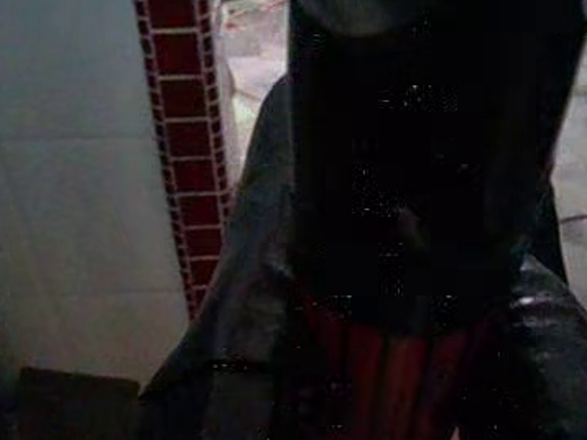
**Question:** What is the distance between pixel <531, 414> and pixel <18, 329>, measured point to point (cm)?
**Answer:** Between pixel <531, 414> and pixel <18, 329>, the distance is 94.1 cm.

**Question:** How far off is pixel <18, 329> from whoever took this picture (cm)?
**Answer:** Pixel <18, 329> has a depth from the camera of 91.0 cm.

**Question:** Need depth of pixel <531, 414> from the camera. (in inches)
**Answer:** Pixel <531, 414> has a depth from the camera of 2.4 in.

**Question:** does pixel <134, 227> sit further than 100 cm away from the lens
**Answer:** no

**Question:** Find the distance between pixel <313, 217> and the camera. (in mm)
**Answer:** The distance from the camera to pixel <313, 217> is 62 mm.

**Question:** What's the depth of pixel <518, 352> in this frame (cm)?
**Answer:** From the viewpoint of this photo, pixel <518, 352> is 6.5 cm away.

